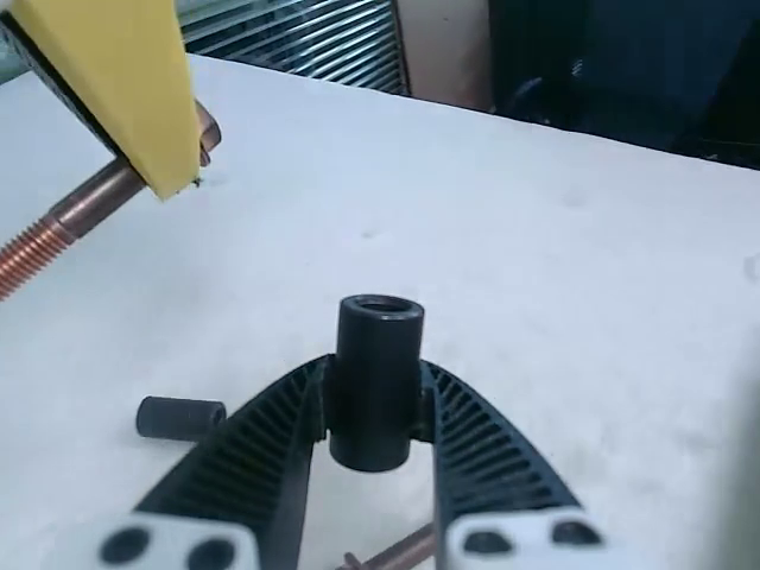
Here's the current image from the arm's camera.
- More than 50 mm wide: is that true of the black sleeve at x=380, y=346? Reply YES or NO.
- NO
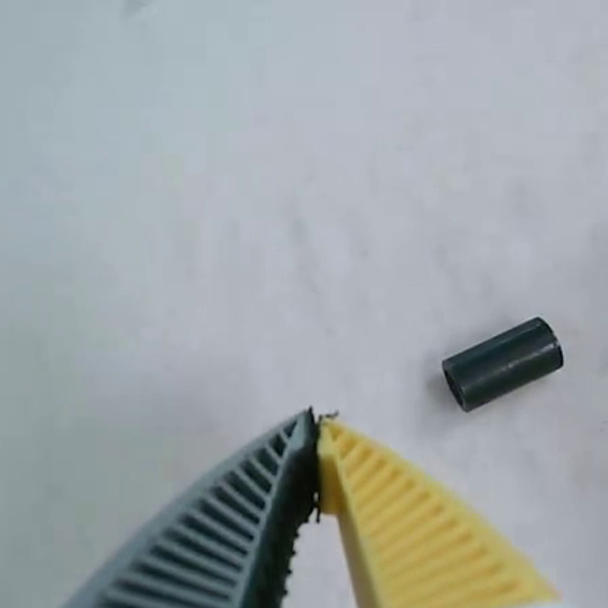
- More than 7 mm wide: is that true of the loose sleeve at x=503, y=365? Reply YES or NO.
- YES
